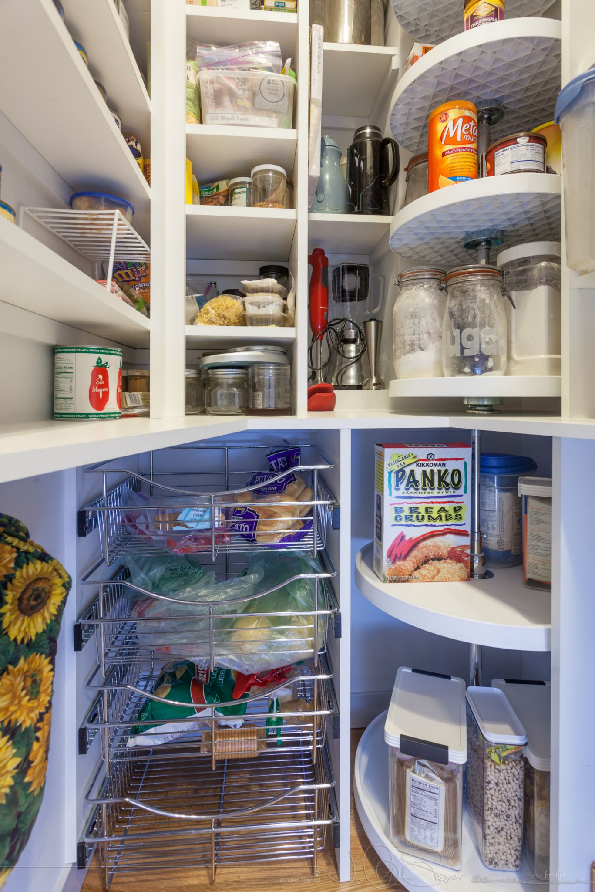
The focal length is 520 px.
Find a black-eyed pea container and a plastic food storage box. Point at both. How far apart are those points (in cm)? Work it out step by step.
Black-eyed pea container: at (495, 777), depth: about 71.0 cm
Plastic food storage box: at (427, 765), depth: about 71.4 cm
Offset in the image plane: about 9.2 cm
Depth offset = 71.4 - 71.0 = 0.4 cm
Straight-line distance = sqrt(offset in the image plane^2 + depth offset^2) = sqrt(9.2^2 + 0.4^2) = 9.2 cm
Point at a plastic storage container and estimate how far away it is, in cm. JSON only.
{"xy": [534, 767], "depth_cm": 67.6}
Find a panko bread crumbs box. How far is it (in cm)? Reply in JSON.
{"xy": [422, 513], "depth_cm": 78.3}
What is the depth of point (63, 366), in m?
0.708
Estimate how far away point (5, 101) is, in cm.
61.6
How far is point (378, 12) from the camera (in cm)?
101.9
